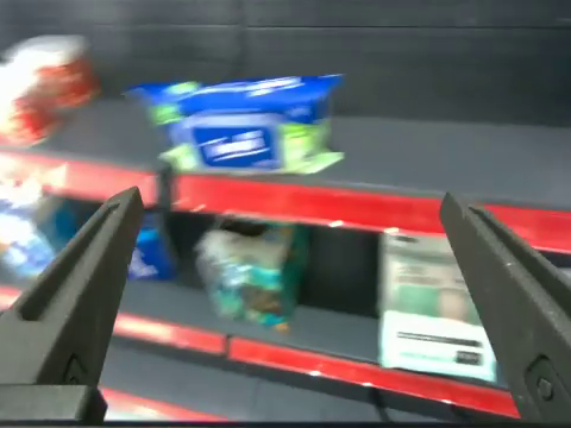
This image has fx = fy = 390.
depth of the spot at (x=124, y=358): 1011 mm
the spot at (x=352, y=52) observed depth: 604 mm
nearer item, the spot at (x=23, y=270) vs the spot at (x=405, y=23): the spot at (x=405, y=23)
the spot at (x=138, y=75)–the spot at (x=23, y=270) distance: 485 mm
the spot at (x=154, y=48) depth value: 662 mm
